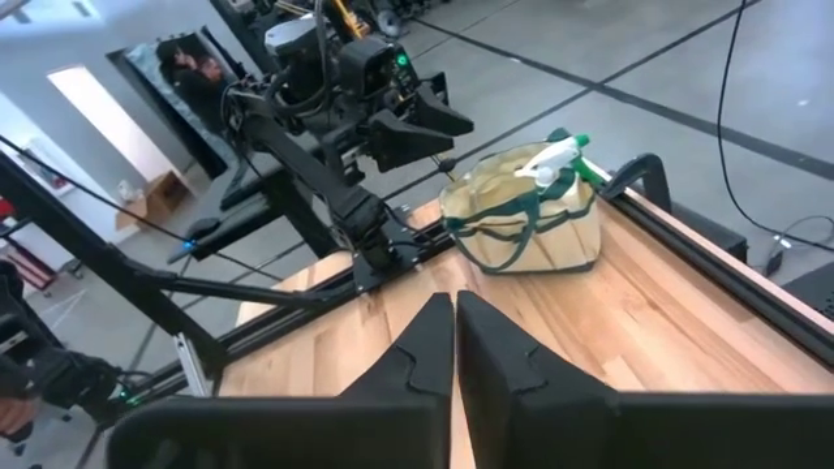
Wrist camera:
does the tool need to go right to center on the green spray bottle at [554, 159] Yep
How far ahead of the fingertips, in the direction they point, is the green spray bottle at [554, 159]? 415 mm from the fingertips.
